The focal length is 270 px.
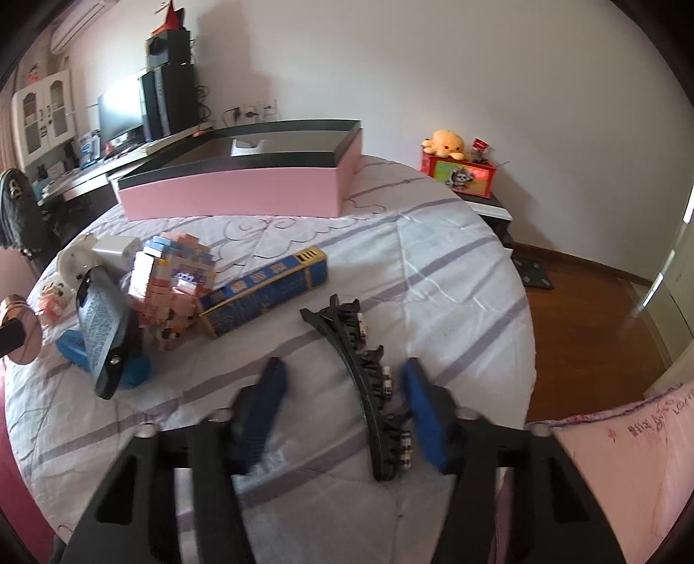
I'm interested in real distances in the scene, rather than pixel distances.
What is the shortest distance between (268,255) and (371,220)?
0.300 ft

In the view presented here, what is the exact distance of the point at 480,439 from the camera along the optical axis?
61 millimetres

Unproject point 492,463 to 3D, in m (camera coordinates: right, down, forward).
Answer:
(0.039, 0.043, 0.052)

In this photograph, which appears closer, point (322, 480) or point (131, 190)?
point (322, 480)

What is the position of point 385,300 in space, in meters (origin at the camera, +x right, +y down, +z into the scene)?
(0.025, 0.002, 0.150)

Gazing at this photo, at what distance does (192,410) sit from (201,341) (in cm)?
4.2

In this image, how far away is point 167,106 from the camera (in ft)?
2.497

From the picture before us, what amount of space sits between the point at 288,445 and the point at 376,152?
1.352m

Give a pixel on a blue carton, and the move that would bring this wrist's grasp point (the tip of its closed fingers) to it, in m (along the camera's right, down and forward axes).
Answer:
[265, 294], offset (-0.042, -0.038, 0.012)

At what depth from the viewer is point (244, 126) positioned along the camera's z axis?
0.370 m

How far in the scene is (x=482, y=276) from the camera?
6.53 inches

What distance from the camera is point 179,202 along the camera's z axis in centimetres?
23.2

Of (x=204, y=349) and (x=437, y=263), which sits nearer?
(x=204, y=349)

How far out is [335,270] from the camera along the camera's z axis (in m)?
0.170

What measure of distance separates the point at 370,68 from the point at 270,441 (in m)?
1.359

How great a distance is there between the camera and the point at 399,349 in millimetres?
126

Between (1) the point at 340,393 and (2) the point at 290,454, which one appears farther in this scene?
(1) the point at 340,393

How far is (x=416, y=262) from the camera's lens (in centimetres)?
17.6
